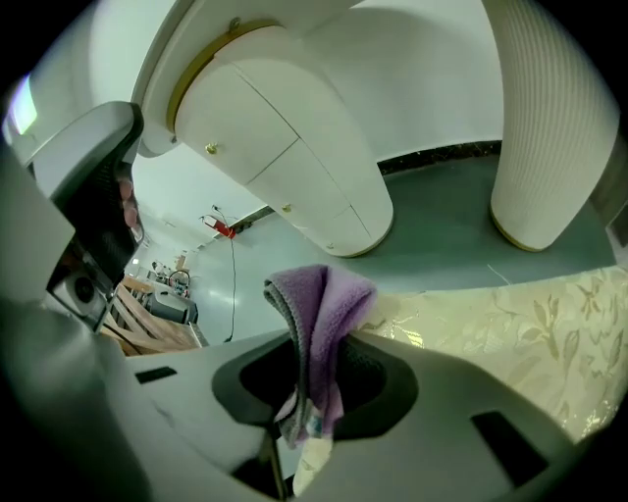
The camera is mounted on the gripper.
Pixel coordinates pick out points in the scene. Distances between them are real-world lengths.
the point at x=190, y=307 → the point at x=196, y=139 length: 85.6 inches.
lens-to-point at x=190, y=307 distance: 61.8 inches.
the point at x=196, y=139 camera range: 8.3 inches.
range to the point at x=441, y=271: 15.9 inches.
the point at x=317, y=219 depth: 16.8 inches.
